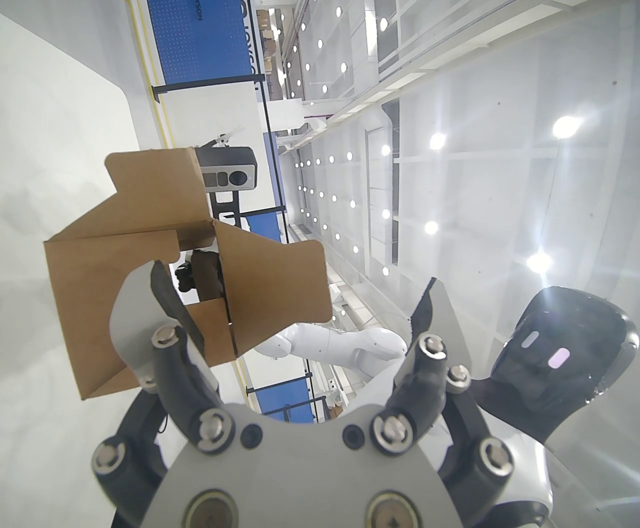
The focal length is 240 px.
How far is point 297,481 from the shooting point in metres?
0.05

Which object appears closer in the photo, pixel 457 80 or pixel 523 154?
pixel 523 154

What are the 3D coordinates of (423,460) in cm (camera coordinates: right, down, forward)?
(2.6, 4.3, 5.1)

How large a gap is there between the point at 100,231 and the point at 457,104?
5.03m

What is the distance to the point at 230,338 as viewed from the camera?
13.7 cm

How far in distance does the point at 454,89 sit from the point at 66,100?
197.02 inches

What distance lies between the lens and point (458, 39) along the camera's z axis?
2.93m

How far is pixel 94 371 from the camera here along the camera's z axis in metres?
0.11

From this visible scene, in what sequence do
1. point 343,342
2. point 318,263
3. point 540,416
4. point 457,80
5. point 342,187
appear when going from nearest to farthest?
point 318,263
point 540,416
point 343,342
point 457,80
point 342,187

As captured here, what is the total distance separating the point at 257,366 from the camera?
373.1 centimetres

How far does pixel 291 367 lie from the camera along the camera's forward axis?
3.80m

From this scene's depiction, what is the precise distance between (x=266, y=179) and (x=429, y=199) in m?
3.24

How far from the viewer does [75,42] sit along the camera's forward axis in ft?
3.82

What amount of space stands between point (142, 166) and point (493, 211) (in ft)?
15.00

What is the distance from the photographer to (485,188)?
355.0 centimetres

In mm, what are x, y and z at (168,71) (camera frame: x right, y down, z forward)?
(-1421, -2037, 2328)

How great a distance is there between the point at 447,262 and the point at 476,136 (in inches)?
82.95

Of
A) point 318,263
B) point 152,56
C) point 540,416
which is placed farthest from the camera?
point 152,56

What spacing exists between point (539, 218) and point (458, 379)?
14.235ft

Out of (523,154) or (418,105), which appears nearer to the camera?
(523,154)

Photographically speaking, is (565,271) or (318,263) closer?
(318,263)

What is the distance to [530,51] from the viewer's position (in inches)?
103.51

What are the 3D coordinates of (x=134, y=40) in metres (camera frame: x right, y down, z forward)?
(-1.610, -2.148, 2.032)
